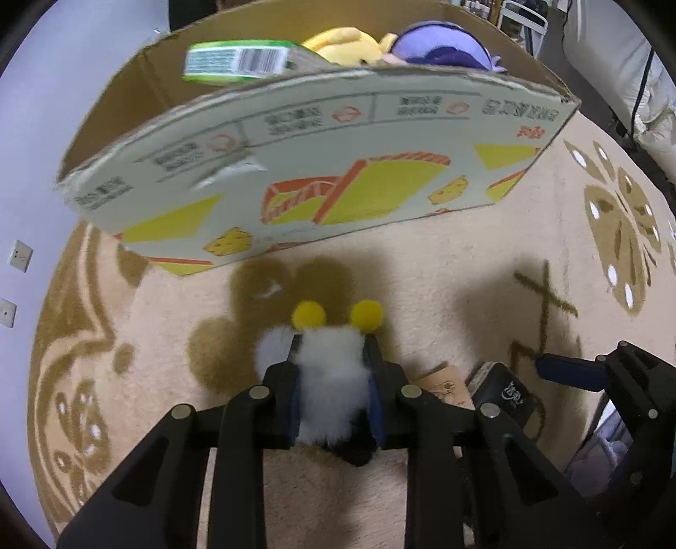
less depth (the cardboard box located at (338, 169) vs the surface at (421, 329)) ... The cardboard box located at (338, 169).
larger camera distance the surface at (394, 308) or the surface at (341, 330) ... The surface at (394, 308).
the white fluffy plush toy located at (330, 380) depth value ... 9.5 centimeters.
depth of the green pack located at (241, 61) ... 9.1 centimeters.
camera depth of the surface at (334, 413) ... 9.1 centimeters.
